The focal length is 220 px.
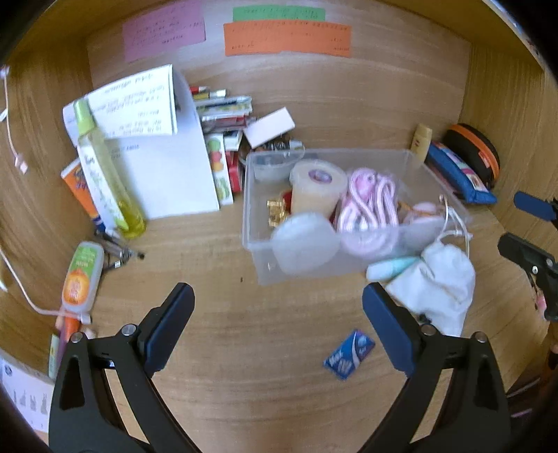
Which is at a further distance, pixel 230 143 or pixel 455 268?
pixel 230 143

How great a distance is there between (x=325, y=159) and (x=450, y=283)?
226 mm

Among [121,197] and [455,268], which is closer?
[455,268]

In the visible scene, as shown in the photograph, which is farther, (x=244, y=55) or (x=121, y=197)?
(x=244, y=55)

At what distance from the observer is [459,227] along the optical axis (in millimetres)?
182

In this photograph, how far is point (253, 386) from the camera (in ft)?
0.482

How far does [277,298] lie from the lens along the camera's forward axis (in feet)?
0.692

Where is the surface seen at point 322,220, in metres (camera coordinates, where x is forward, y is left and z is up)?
(0.204, -0.041, 0.005)

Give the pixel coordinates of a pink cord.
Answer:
[370, 202]

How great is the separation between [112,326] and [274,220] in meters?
0.246

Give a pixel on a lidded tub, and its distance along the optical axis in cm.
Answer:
(319, 185), 23.0 cm

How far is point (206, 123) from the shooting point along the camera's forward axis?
0.233 meters

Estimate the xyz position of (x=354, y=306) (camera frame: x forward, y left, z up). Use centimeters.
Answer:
(20.0, -7.8, -8.3)

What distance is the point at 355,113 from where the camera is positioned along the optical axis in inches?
13.70

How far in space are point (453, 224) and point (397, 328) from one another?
18.5cm

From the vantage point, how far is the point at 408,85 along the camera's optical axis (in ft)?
0.987

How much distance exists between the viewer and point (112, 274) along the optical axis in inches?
8.81

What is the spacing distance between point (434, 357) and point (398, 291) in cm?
16.3

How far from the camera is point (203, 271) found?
234mm
